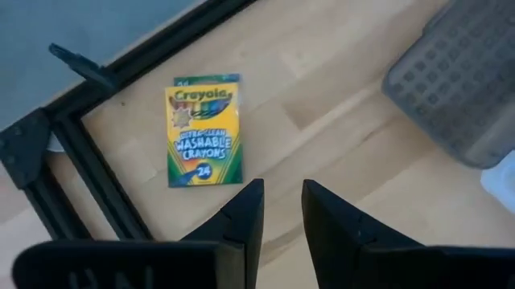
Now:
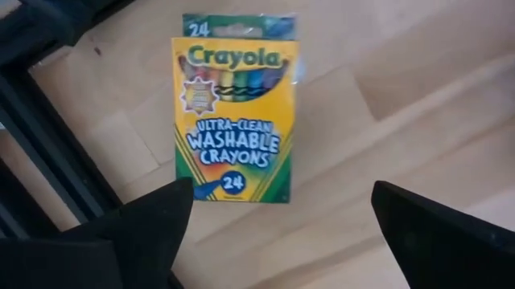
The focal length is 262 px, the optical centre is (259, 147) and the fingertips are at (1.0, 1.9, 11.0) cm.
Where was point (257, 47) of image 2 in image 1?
[213, 88]
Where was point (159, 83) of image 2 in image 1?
[159, 118]
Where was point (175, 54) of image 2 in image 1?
[167, 96]
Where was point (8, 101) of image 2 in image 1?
[69, 135]
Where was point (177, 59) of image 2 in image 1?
[168, 99]
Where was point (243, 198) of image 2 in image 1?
[211, 182]
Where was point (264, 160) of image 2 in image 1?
[222, 153]
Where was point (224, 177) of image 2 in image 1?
[198, 167]
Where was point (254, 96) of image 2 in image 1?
[213, 115]
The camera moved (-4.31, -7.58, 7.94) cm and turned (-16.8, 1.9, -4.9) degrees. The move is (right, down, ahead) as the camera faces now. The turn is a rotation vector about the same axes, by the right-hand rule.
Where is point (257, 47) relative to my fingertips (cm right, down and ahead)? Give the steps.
Same point in image 1: (213, 88)
Lens distortion: small
Corrected for the turn = (213, 88) rotated by (16.8, -1.9, 4.9) degrees = (207, -7)
Disparity in y = -7 - 47 = -54 px
Pixels from centre = -7 - 147 = -154 px
Depth = (focal length * move down - pixels from centre * move ahead) / disparity = (262 * (-7.58) - (-154) * 7.94) / (-54) = (-1985.96 - (-1222.76)) / (-54) = -763.2 / (-54) = 14.1 cm
Right of the camera = (x - centre x) * depth / focal length = (257 - 259) * 14.1 / 262 = -0.1 cm
Down from the camera = (y - centre y) * depth / focal length = (47 - 147) * 14.1 / 262 = -5.4 cm
Offset = (right, down, depth) - fingertips = (-0.1, -5.4, 14.1) - (1.0, 1.9, 11.0) = (-1.1, -7.3, 3.1) cm
Would the fingertips close on that exact spot? no
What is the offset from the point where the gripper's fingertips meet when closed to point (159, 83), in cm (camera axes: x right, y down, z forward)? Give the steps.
Same point in image 1: (159, 118)
Lens distortion: small
Corrected for the turn = (159, 118) rotated by (16.8, -1.9, 4.9) degrees = (146, 24)
Disparity in y = 24 - 83 = -59 px
Pixels from centre = 24 - 147 = -123 px
Depth = (focal length * move down - pixels from centre * move ahead) / disparity = (262 * (-7.58) - (-123) * 7.94) / (-59) = (-1985.96 - (-976.62)) / (-59) = -1009.34 / (-59) = 17.1 cm
Right of the camera = (x - centre x) * depth / focal length = (159 - 259) * 17.1 / 262 = -6.5 cm
Down from the camera = (y - centre y) * depth / focal length = (83 - 147) * 17.1 / 262 = -4.2 cm
Offset = (right, down, depth) - fingertips = (-6.5, -4.2, 17.1) - (1.0, 1.9, 11.0) = (-7.5, -6.1, 6.1) cm
Would the fingertips close on that exact spot? no
